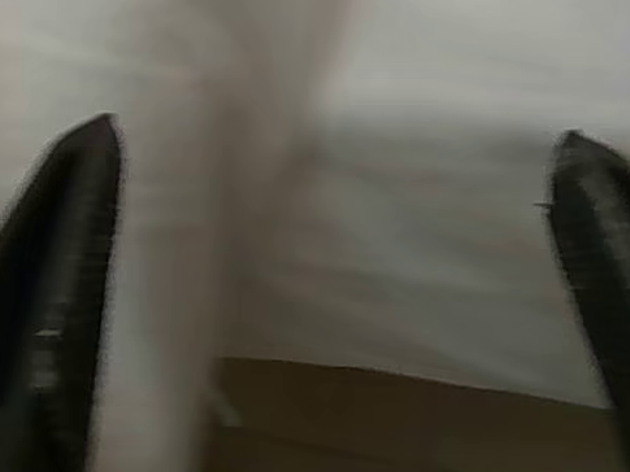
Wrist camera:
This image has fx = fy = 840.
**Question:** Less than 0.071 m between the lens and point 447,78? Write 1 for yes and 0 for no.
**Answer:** 0

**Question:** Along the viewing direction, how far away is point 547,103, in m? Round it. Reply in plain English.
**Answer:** Estimated at 0.14 m.

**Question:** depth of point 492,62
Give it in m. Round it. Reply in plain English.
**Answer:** It's 0.14 m away.

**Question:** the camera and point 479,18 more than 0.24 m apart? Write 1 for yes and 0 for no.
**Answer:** 0

